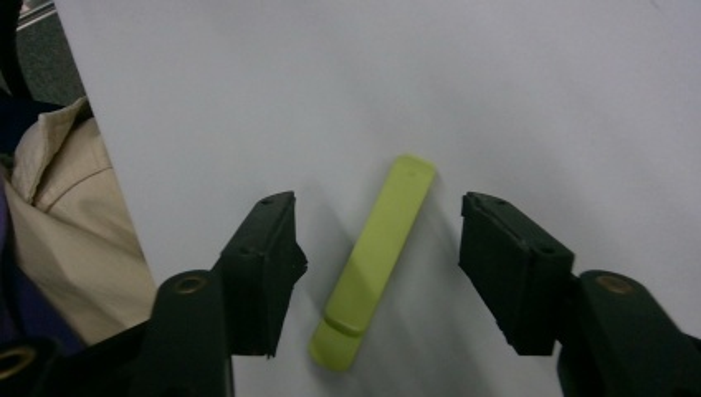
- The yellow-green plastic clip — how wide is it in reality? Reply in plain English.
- Approximately 1.3 cm.
